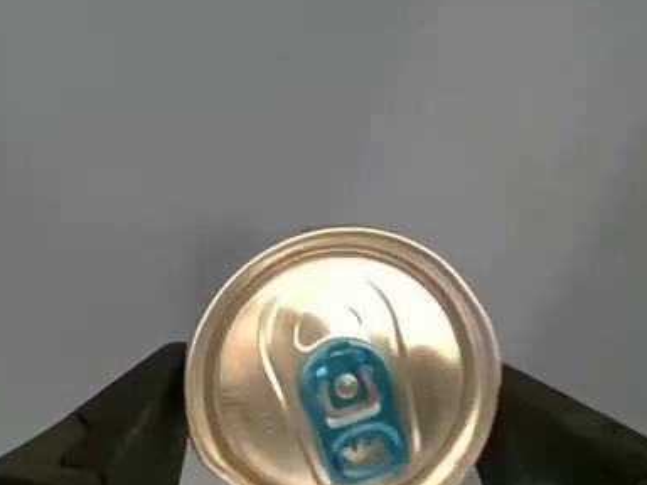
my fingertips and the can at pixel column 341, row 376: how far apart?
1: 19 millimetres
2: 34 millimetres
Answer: 1
